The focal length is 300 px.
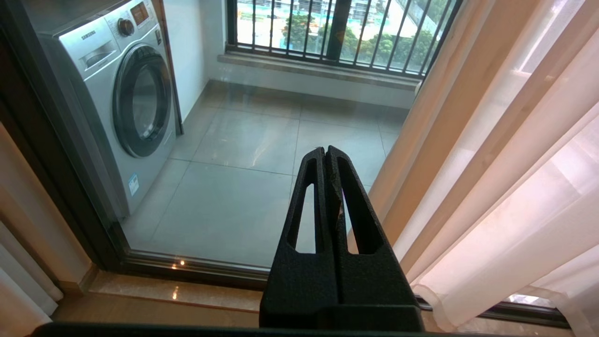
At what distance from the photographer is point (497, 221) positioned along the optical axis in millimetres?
882

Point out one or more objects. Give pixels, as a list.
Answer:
- washing machine [126,103]

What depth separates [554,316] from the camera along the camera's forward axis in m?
1.204

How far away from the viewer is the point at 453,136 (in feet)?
1.772
